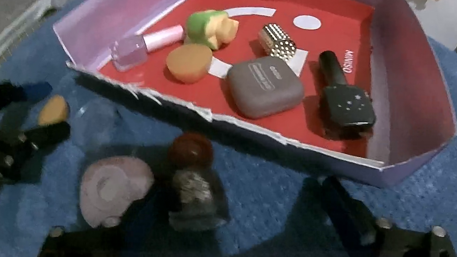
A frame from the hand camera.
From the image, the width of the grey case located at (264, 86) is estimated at 4.7 cm.
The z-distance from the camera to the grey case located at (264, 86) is 14.3 cm.
